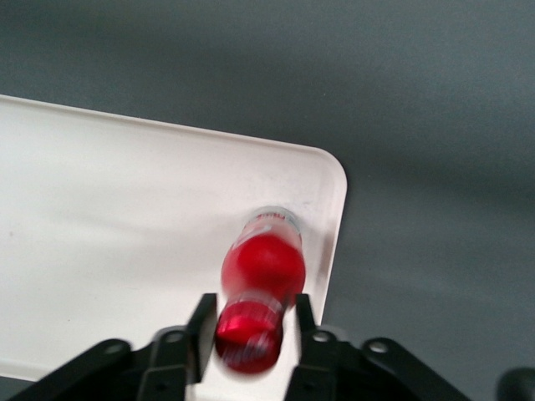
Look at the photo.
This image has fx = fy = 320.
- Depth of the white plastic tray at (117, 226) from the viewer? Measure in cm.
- 31.1 cm or so.
